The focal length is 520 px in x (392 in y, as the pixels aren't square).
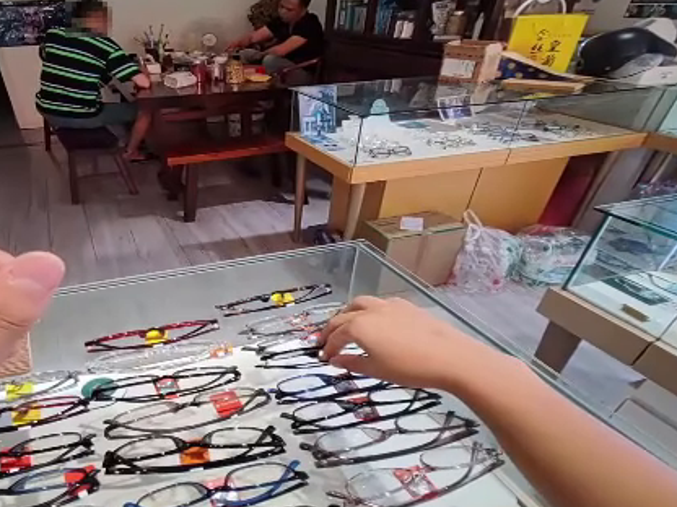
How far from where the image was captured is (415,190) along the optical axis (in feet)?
6.425

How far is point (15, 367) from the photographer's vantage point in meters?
0.447

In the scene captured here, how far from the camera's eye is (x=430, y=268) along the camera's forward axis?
2048mm

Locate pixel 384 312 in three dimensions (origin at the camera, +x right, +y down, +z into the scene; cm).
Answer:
(3.2, 6.6, 44.1)

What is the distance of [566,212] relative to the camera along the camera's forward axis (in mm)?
2406

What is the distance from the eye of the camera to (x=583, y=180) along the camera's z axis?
95.23 inches

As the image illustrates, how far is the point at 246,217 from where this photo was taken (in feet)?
8.087

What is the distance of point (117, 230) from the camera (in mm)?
2241

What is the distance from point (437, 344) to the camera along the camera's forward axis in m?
0.410

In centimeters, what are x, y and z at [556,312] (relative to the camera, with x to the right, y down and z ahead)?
(39.0, 15.5, 109.5)

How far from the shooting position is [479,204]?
2167 millimetres
